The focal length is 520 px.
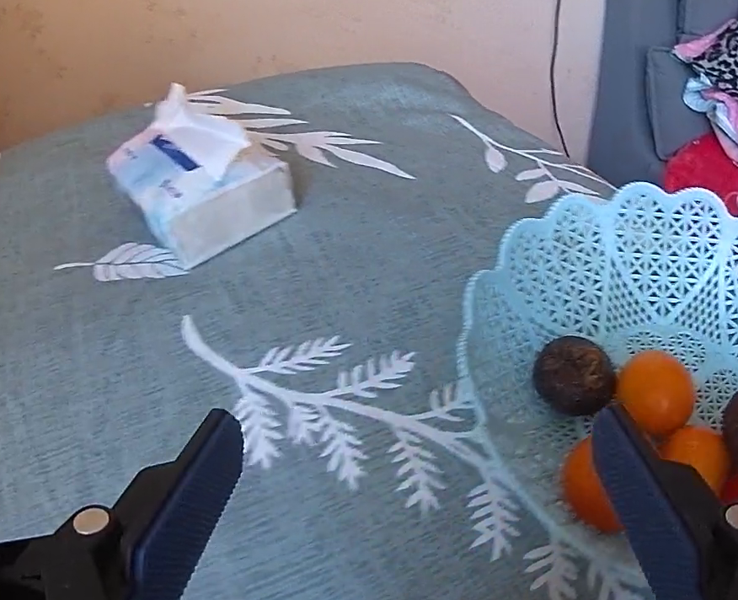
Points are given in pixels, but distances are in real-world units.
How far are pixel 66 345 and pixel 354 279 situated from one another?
18.2 cm

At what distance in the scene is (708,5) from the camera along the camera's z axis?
106.5 cm

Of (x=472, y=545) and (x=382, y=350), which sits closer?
(x=472, y=545)

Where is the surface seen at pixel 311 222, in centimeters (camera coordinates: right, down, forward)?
(-3.9, -5.2, 34.7)

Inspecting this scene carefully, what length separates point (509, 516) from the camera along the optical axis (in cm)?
19.9

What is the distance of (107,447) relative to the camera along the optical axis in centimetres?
22.8

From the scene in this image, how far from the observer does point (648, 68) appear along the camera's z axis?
1.184 meters

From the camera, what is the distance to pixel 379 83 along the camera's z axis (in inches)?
19.21

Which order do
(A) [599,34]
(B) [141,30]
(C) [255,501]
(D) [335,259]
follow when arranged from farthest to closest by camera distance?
(A) [599,34], (B) [141,30], (D) [335,259], (C) [255,501]

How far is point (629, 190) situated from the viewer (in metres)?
0.254

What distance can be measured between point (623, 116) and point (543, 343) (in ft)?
4.630

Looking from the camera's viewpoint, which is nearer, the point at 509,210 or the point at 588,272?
the point at 588,272

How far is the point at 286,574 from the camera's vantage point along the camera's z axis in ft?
0.609

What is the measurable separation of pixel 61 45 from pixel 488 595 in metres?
1.132

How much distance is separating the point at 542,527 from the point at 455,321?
124 millimetres

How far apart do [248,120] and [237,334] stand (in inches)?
10.18

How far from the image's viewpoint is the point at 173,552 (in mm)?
78

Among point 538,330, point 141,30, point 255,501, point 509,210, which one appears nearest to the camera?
point 255,501

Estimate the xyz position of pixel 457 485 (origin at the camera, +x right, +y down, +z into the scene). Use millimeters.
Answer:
(37, 81, 212)

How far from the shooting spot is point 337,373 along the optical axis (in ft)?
0.847

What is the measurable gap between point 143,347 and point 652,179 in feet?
4.870

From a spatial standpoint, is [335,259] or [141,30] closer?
[335,259]

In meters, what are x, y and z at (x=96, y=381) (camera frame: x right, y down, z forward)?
(-0.151, 0.046, 0.256)
